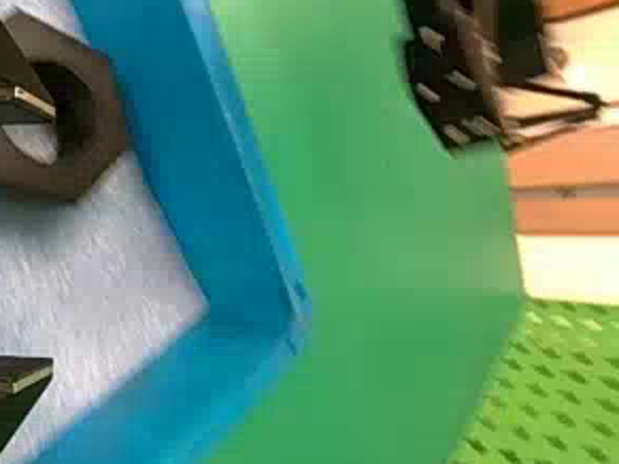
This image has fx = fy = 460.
which of pixel <586, 311> and pixel <588, 205> does the camera see from farther away
Pixel <588, 205>
how far away is pixel <160, 343> from the camera in this shot
Give it in centimeters. Roughly is fine.
32 cm
Is pixel <445, 271> less than 100 cm away from where the picture was taken?
Yep
Between pixel <532, 192> and pixel <347, 88>, what's closest to the camera?
Pixel <347, 88>
What is the Euclidean distance between pixel <586, 311> and pixel <532, 192>? Give it in centimeters. Roughly is fine.
82 cm
How far would I have to move to get from pixel <347, 88> to pixel <445, 271> in a straight line? Give it in centimeters. Roughly is fine.
33 cm
Quick one: depth of pixel <324, 252>? Give it in centimeters. Roughly is fine.
48 cm
